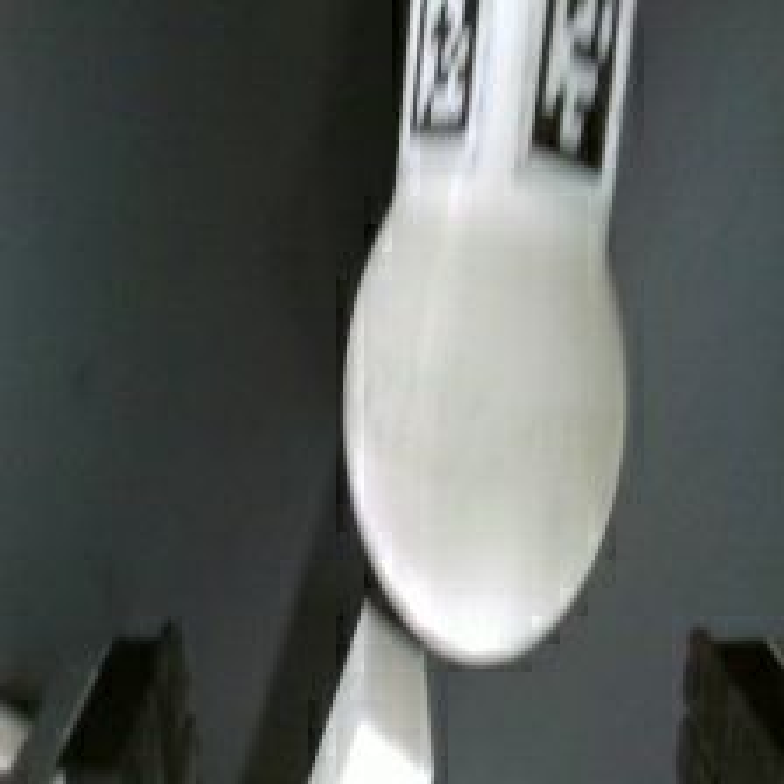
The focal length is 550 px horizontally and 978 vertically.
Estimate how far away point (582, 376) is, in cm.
9.8
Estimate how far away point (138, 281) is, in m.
0.148
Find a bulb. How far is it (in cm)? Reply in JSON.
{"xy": [484, 400], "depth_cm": 9.5}
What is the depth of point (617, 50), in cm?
10.7
